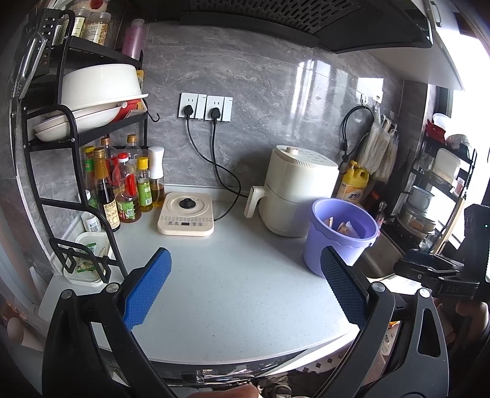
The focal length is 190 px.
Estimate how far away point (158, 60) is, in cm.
45.1
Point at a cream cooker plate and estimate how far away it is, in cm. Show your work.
Location: (185, 214)
Edge pixels: (160, 213), (213, 215)
Size in pixels = sqrt((213 - 160)^2 + (215 - 213)^2) = 53 px
Actual size ≈ 17.0 cm
Distance = focal length * actual size / size in pixels = 190 * 17.0 / 53 = 60.9 cm
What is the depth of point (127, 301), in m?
0.06
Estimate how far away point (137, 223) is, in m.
0.52
